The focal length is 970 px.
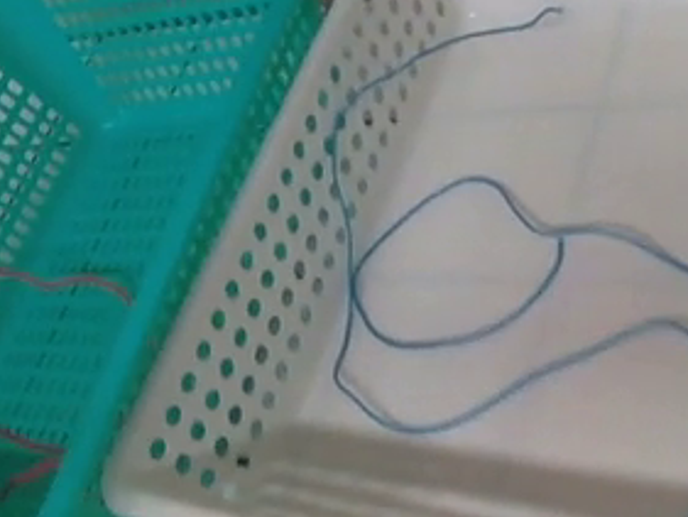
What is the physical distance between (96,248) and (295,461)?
222 mm

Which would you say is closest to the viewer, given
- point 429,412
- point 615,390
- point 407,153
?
point 615,390

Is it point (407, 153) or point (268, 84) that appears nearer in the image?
point (268, 84)

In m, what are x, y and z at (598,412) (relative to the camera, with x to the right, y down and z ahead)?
(0.101, 0.061, 0.371)

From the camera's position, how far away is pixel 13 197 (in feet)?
2.03

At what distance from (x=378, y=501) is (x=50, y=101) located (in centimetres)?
36.7

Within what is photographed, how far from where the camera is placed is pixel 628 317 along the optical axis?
1.277 feet

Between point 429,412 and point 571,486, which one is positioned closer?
point 571,486

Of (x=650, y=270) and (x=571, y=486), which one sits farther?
(x=650, y=270)

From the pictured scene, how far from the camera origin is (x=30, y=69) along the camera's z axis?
24.88 inches

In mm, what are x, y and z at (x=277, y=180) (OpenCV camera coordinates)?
(-27, -33, 433)

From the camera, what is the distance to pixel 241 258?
41.8 cm

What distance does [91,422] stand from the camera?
357 mm

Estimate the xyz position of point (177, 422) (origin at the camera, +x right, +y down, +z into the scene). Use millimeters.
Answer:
(-65, 66, 391)

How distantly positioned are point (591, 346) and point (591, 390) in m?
0.02

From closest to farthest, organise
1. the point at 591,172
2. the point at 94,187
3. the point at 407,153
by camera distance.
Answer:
the point at 591,172, the point at 407,153, the point at 94,187

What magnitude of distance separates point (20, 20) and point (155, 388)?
32.5cm

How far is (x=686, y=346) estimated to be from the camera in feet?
1.21

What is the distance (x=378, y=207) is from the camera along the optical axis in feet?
1.62

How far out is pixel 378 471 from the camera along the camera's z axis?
408 millimetres

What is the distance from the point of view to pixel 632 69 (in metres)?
0.46

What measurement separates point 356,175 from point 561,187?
0.10 m

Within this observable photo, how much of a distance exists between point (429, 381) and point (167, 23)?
27.8 cm
